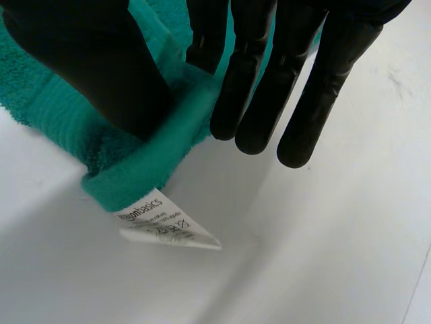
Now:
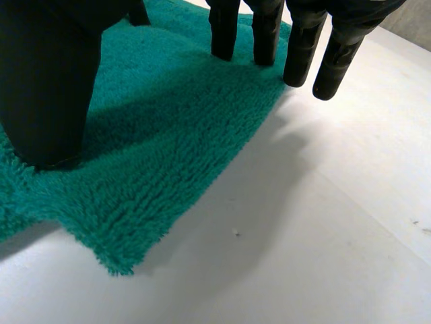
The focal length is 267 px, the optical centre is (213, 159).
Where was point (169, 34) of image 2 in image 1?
out of view
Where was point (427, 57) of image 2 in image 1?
out of view
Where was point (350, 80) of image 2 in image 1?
out of view
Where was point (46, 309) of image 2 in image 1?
out of view
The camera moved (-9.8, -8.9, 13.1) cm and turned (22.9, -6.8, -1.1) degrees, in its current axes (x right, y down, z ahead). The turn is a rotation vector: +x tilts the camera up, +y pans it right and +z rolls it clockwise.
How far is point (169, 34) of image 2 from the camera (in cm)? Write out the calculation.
In image 1: out of view, so can't triangulate
Estimated depth: about 22.5 cm
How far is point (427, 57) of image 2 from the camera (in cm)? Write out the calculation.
In image 1: out of view, so can't triangulate
Estimated depth: about 47.1 cm
